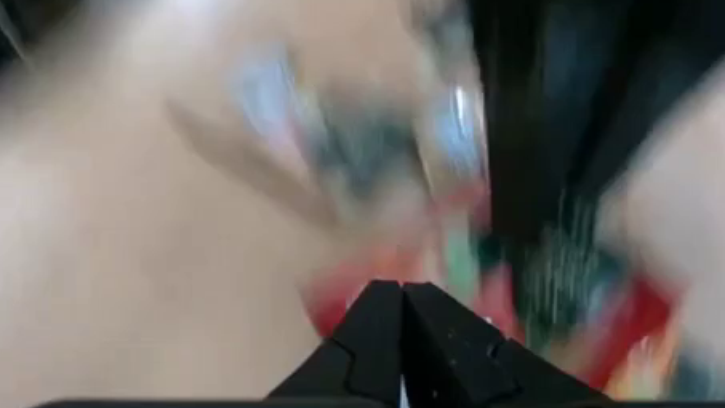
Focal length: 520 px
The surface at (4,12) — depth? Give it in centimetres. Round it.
17 cm
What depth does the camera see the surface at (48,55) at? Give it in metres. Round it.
0.19 m
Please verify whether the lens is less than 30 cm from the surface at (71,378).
yes
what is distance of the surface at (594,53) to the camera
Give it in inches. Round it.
5 in
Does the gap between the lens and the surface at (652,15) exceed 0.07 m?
yes
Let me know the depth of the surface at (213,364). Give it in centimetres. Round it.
13 cm
